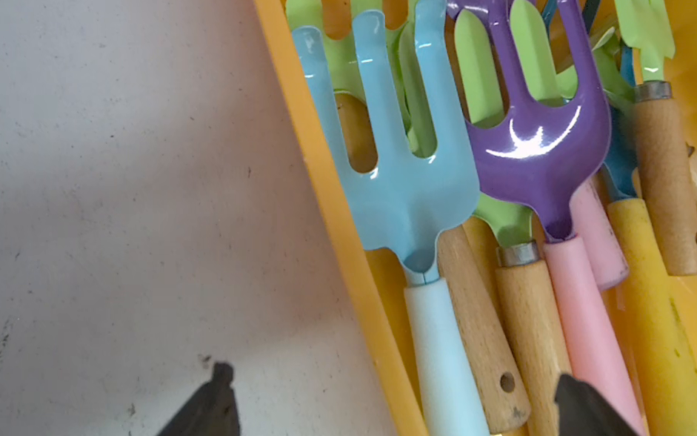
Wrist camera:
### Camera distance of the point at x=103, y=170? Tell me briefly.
7.8 in or so.

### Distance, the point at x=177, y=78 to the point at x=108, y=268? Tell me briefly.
About 2.9 in.

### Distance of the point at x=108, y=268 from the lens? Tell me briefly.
The camera is 7.7 in from the point at x=108, y=268.

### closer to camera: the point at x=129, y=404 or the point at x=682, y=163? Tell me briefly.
I'd say the point at x=129, y=404.

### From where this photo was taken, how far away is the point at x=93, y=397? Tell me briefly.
7.4 in, roughly.

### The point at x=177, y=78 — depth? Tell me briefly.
8.2 in.

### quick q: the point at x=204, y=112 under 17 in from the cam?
yep

